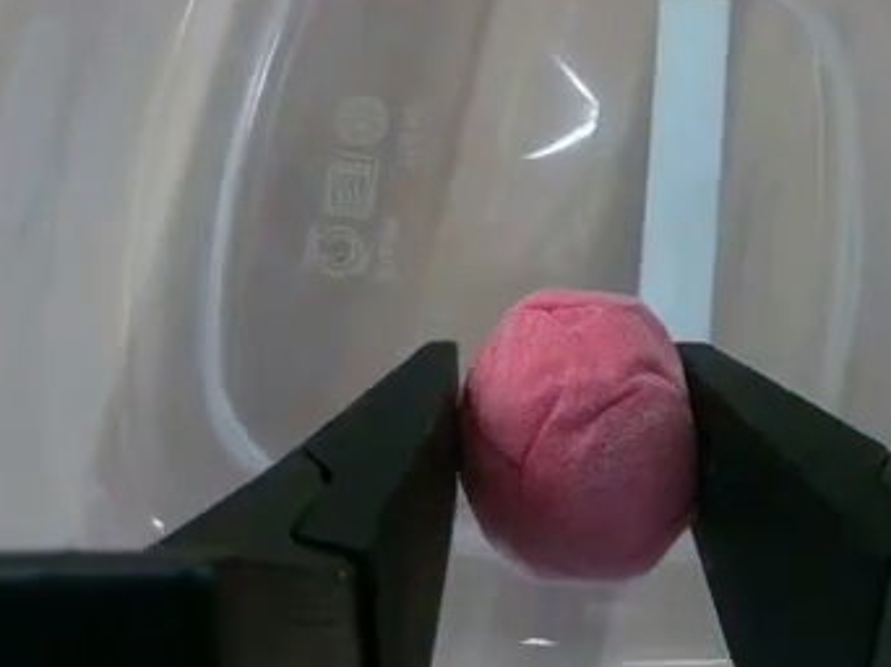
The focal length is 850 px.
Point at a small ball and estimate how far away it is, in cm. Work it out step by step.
Pixel: (574, 431)
Edges: (579, 293), (579, 579)
Size in the image = 579 - 293 = 286 px
Real size ≈ 3.1 cm
Depth = focal length * real size / size in the image = 850 * 3.1 / 286 = 9.2 cm
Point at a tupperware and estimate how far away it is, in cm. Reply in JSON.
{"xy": [6, 102], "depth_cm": 14.4}
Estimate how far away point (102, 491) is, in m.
0.137
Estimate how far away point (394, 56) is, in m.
0.147
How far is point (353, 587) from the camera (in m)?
0.056
